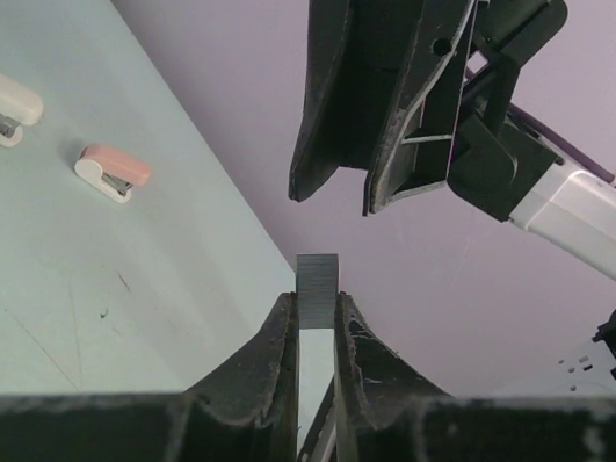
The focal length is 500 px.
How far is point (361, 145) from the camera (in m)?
0.247
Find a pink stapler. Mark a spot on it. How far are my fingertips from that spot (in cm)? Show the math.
Where the fingertips would meet: pixel (317, 303), depth ~ 14.9 cm
Pink stapler: pixel (106, 166), depth ~ 49.3 cm
Forward = object depth - fingertip depth = 49.3 - 14.9 = 34.4 cm
Right of the fingertips ~ -21.4 cm
Down from the fingertips ~ -9.5 cm
Straight-line distance = sqrt(forward**2 + right**2 + down**2) = sqrt(34.4**2 + (-21.4)**2 + (-9.5)**2) = 41.6 cm
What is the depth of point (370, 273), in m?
0.810
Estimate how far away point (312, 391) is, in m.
0.656
